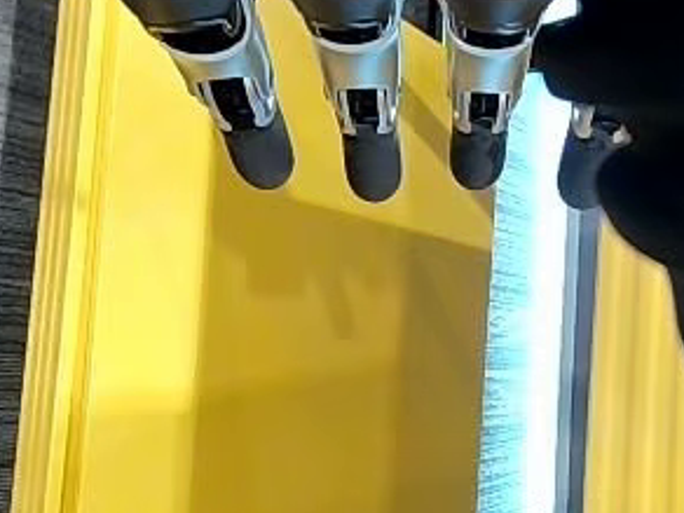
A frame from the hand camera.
Point (50, 385) sits 40.1 centimeters from the camera.
Point (223, 235) appears at a camera distance of 47.2 centimeters.
The Euclidean distance from point (50, 385) to point (186, 242) measures 11.0 centimeters.
The depth of point (659, 448) is 18.6 centimeters.
In the depth comparison of point (186, 242) and point (36, 12), the closer one is point (186, 242).
The camera sees point (167, 361) at a depth of 43.7 centimeters.
Point (666, 132) lies at roughly 5.9 centimeters from the camera.
The estimated distance from point (659, 448) to point (223, 235) is 33.3 centimeters.
